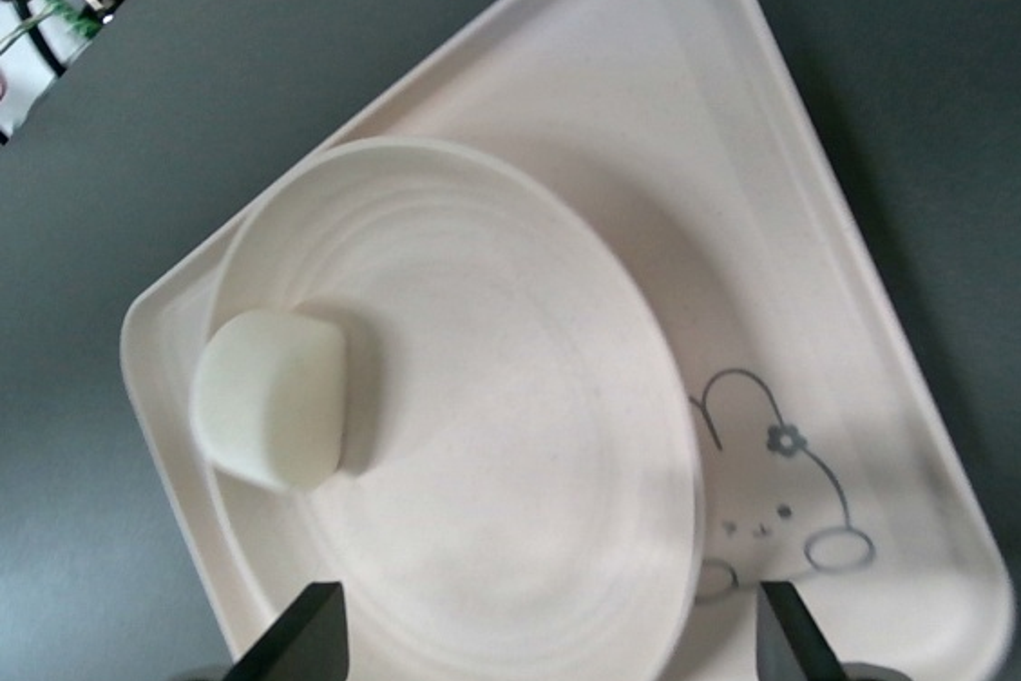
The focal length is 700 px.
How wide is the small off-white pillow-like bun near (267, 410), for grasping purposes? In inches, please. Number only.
2.1
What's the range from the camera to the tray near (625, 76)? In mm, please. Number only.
195
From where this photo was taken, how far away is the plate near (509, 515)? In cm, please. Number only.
23.2
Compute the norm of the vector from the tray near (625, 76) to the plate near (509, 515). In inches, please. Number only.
5.5
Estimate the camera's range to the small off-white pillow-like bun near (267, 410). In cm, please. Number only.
23.4
